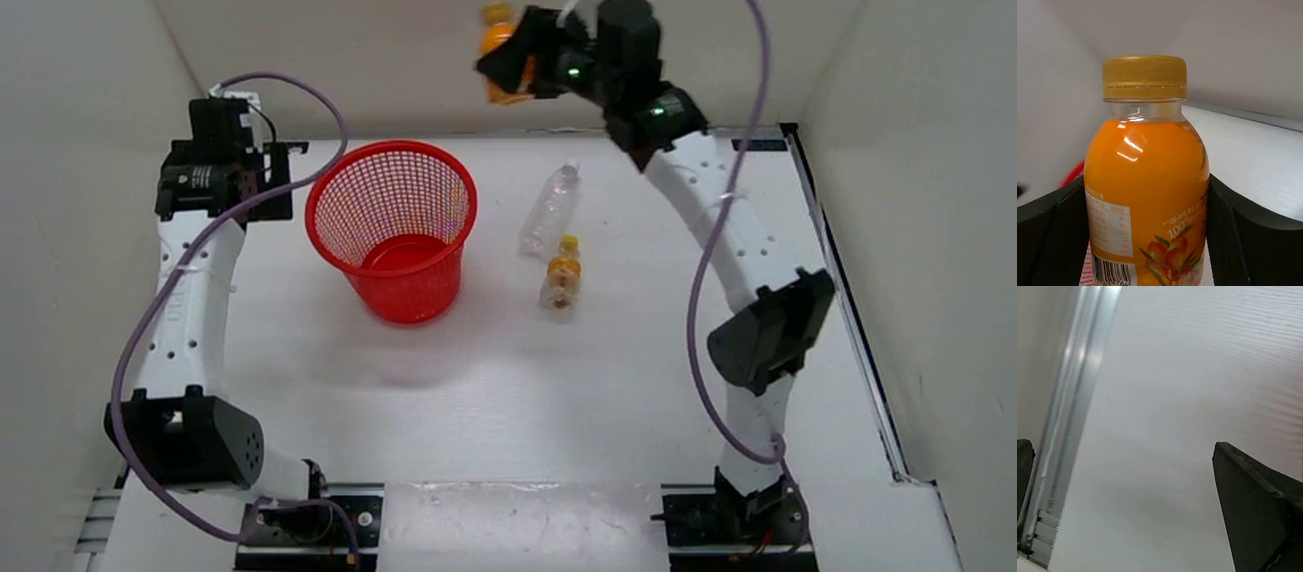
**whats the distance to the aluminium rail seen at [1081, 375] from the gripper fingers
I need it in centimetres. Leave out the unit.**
33.9

